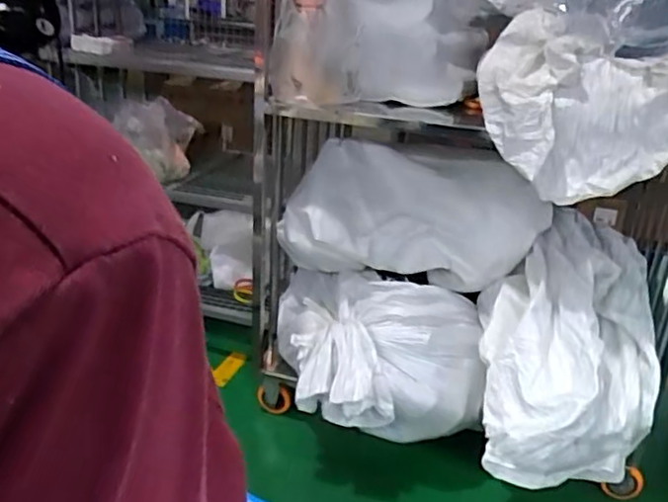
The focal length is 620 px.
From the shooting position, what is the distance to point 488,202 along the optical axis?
1666mm

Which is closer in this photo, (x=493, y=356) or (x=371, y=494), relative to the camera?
(x=493, y=356)

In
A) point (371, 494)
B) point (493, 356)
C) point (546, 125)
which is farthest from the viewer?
point (371, 494)

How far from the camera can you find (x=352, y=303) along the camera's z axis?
1.68 meters

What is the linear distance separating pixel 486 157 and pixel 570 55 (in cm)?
52.5

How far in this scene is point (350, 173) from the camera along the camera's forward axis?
1.75 m

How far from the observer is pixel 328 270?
5.793 ft

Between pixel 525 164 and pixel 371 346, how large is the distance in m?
0.58

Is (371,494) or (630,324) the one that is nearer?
(630,324)

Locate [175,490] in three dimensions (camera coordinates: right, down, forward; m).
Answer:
(-0.030, 0.046, 0.118)

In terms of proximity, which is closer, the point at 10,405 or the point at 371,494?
the point at 10,405

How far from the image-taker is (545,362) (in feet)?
4.45

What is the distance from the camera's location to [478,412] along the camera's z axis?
1.51 meters

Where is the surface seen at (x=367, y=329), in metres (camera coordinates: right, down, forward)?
(0.085, 0.201, 1.577)

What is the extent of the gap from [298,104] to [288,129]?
0.37m

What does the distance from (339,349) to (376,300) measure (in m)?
0.17

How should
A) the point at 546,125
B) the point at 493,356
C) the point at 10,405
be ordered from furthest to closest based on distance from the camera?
the point at 493,356 > the point at 546,125 > the point at 10,405

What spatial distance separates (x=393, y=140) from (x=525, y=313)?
0.67 m

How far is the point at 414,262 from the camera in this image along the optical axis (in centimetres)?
165.4

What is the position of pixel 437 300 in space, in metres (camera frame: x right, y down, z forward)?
(0.270, 0.130, 1.612)

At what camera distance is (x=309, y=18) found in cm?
147.6

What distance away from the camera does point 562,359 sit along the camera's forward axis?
136.5cm

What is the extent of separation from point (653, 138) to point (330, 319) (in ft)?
2.93
